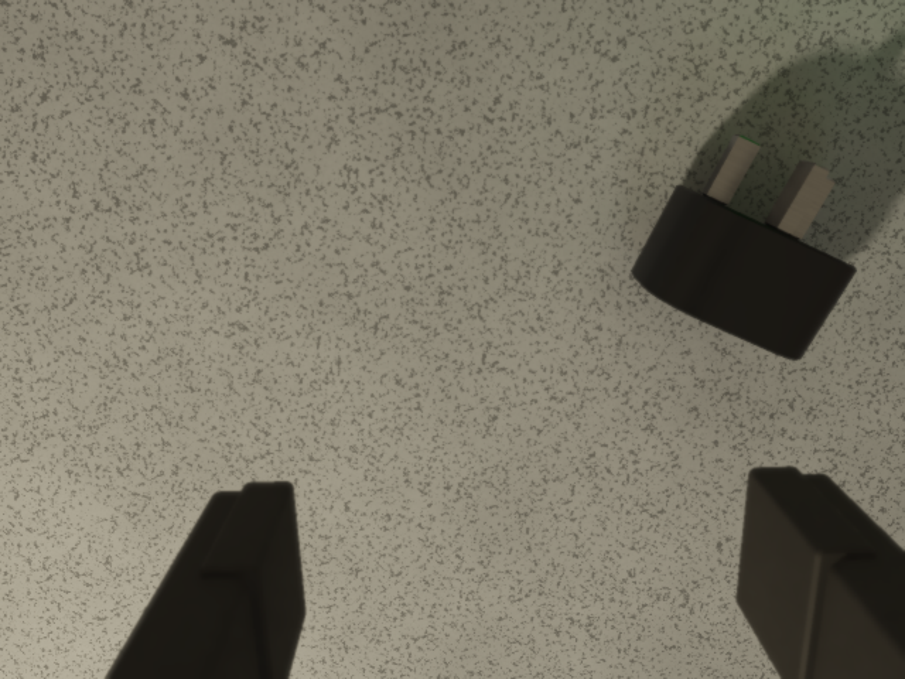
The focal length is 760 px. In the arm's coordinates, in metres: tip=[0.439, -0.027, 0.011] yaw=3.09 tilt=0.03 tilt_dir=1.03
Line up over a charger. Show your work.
Charger: at (745, 258)
Spot straight below the gripper: (491, 333)
Offset right in the image ≈ 0.058 m
Offset up in the image ≈ 0.028 m
Image right, in the arm's axes = (cos(yaw), sin(yaw)) = (cos(3.09), sin(3.09)) = (-0.999, 0.052)
Image up, in the arm's axes = (-sin(yaw), cos(yaw)) = (-0.052, -0.999)
Move = offset right × image right + offset up × image up = 0.058 × (-0.999, 0.052) + 0.028 × (-0.052, -0.999) = (-0.059, -0.025) m
New position = tip + move = (0.439, -0.027) + (-0.059, -0.025) = (0.380, -0.052) m
Length of the move = √((-0.059)² + (-0.025)²) = 0.064 m
Lined up before moving (within 0.02 m)? 0.064 ≥ 0.02, so no
